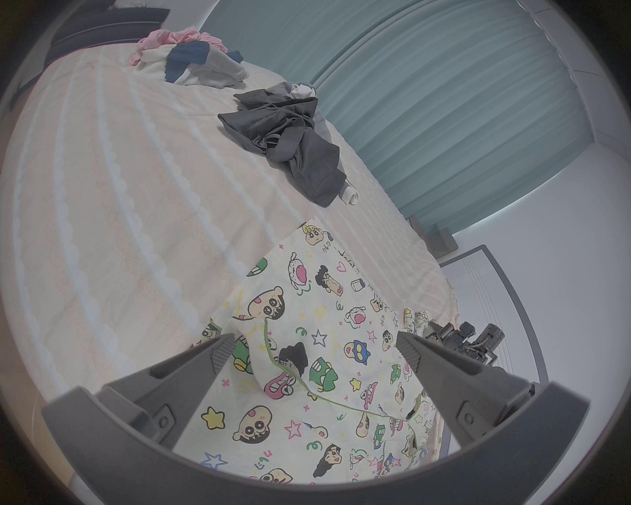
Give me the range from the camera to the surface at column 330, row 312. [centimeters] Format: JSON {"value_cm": 25.3}
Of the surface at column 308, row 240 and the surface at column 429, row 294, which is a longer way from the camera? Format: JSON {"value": "surface at column 429, row 294"}
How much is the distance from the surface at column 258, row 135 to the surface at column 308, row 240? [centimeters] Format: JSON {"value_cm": 25.3}
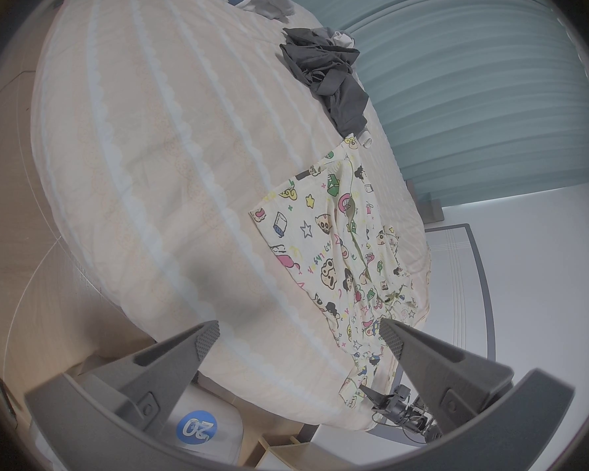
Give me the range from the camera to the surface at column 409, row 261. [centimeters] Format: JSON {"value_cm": 59.3}
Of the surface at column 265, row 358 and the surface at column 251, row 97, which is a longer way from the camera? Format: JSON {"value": "surface at column 251, row 97"}
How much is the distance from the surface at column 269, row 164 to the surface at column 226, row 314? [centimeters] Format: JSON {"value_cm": 19.5}
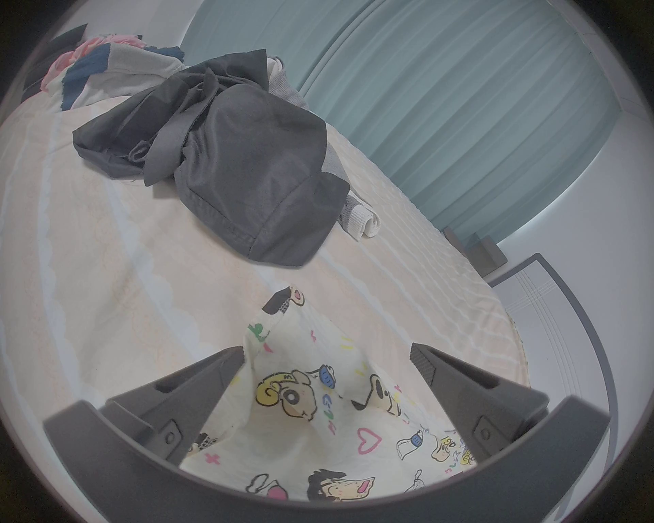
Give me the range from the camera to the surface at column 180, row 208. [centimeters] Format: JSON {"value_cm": 12.4}
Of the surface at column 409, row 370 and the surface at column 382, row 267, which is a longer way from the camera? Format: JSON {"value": "surface at column 382, row 267"}
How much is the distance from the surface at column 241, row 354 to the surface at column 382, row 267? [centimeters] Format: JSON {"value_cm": 22.6}
